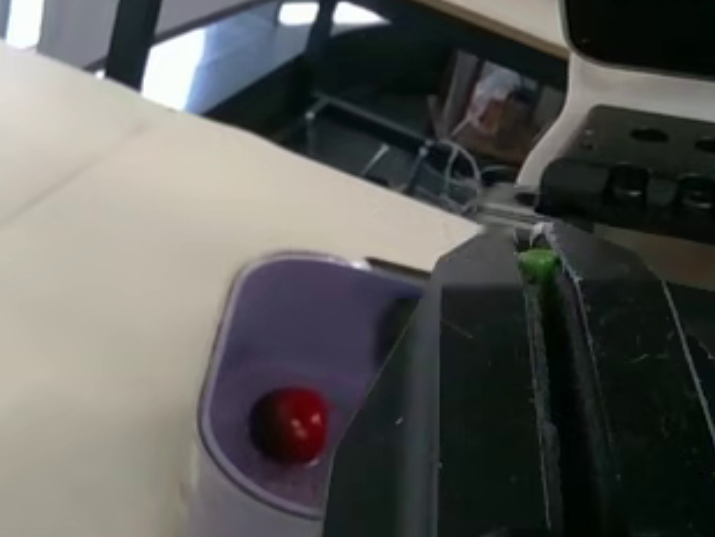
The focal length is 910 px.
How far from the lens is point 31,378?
0.384 meters

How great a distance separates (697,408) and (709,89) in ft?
0.288

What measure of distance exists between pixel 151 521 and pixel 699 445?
304 millimetres

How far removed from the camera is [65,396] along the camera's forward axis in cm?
38.0

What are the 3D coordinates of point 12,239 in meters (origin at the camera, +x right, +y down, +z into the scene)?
(-0.167, -0.015, 0.459)

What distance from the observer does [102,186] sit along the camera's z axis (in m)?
0.527

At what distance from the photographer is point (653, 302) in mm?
73

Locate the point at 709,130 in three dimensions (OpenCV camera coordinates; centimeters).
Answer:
(5.6, -2.2, 13.8)

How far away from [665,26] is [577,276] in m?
0.070

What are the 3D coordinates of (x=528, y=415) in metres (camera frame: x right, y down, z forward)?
(0.012, 0.010, 0.063)

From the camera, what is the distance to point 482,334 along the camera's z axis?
70mm

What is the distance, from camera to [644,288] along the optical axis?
7.5cm

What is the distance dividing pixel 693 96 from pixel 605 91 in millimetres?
14

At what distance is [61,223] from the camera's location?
0.482 metres

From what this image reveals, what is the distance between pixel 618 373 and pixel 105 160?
0.522 metres

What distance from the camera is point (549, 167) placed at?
0.138 m

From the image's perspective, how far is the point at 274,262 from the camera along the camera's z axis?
14.45 inches
